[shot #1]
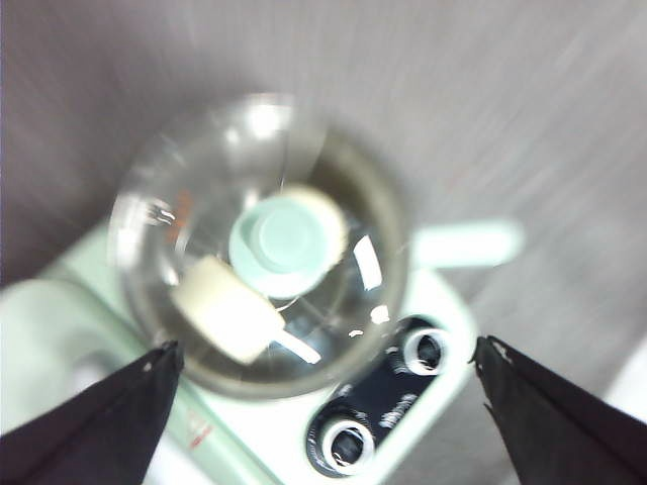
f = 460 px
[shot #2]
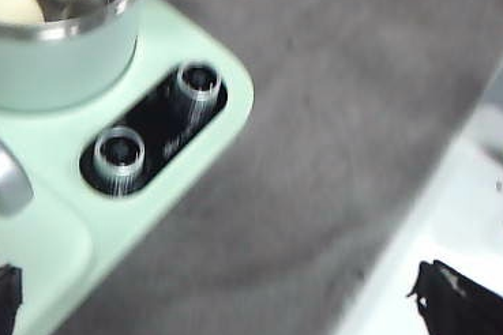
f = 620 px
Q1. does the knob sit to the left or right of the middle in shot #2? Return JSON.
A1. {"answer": "left"}

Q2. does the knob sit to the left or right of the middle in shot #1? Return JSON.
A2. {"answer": "right"}

